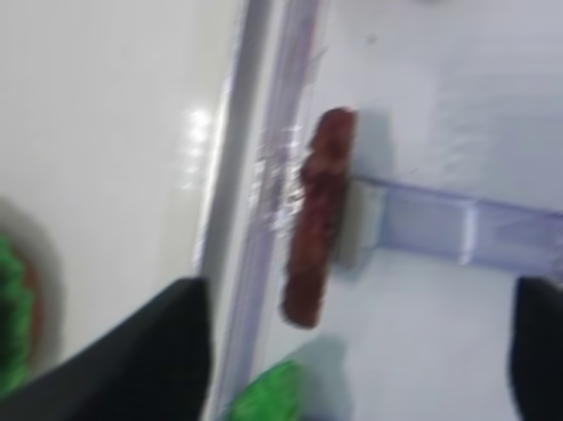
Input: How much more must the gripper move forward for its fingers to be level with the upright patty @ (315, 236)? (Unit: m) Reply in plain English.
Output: Something like 0.087 m.
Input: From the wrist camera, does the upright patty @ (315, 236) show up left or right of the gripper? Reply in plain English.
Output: Hmm, left.
